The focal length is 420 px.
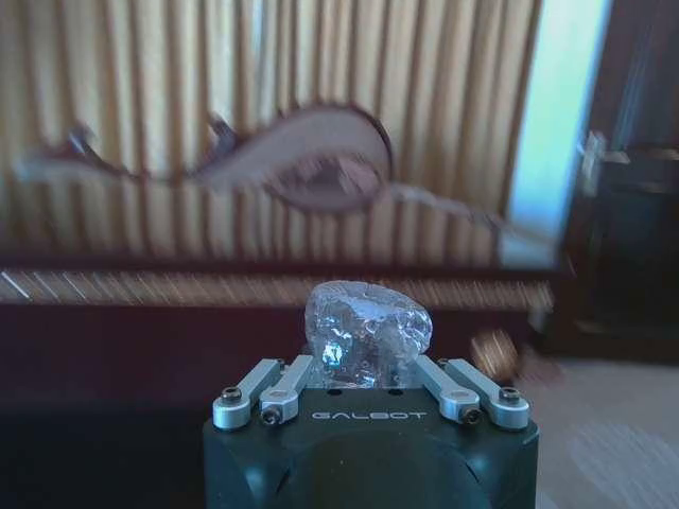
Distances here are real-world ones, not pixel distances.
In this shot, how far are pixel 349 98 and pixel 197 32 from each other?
0.882m

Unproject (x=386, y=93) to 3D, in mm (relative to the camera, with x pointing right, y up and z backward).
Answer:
(304, 964, -2439)

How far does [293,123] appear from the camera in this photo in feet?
6.087

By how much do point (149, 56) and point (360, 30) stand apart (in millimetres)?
1155

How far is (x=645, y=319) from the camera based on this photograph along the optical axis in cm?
184.6

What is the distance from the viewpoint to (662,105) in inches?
63.81

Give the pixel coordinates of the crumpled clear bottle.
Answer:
[366,330]

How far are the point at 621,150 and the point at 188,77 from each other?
6.891 feet

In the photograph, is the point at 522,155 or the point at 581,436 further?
the point at 522,155

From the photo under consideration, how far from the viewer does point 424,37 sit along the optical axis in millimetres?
2381

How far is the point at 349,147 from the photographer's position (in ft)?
6.081

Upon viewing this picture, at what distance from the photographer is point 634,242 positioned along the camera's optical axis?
5.767ft

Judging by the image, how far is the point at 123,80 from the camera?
2.186 meters

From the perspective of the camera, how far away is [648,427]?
1.470 m

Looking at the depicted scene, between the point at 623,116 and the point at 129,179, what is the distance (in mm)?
2044

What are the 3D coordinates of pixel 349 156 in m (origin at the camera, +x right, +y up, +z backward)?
(0.059, 0.411, -1.692)

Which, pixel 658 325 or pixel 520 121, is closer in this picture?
pixel 658 325

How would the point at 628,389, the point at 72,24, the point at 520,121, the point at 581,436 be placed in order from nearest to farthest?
the point at 581,436
the point at 628,389
the point at 72,24
the point at 520,121
